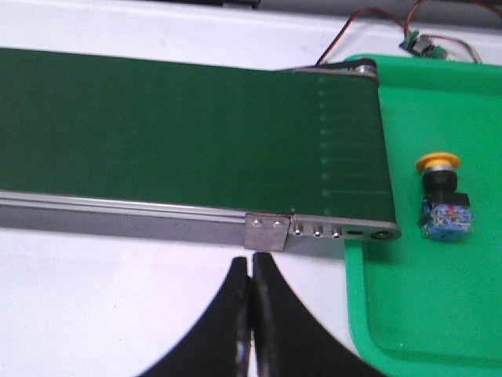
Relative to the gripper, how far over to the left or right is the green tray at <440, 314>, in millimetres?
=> The arm's lateral step to align the jaws with the green tray at <440, 314> is 148 millimetres right.
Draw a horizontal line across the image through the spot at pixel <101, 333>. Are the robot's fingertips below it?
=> No.
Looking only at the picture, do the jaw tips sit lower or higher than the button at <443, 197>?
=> The jaw tips are lower in the picture.
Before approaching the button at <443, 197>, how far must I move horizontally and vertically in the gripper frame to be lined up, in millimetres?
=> Aligning the claw with the button at <443, 197> in the gripper's own frame takes 159 millimetres right and 54 millimetres down.
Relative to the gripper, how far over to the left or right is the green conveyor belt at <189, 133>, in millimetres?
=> The arm's lateral step to align the jaws with the green conveyor belt at <189, 133> is 49 millimetres left.
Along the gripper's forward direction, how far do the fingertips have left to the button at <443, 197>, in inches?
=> The remaining forward travel before the fingers are even with the button at <443, 197> is 8 inches.
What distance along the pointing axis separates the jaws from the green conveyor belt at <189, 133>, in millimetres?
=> Moving straight along its axis, the tool tip reaches the level of the green conveyor belt at <189, 133> after 199 millimetres.
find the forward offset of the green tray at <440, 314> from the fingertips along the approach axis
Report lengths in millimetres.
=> Along where the gripper points, the separation between its tips and the green tray at <440, 314> is 148 millimetres.
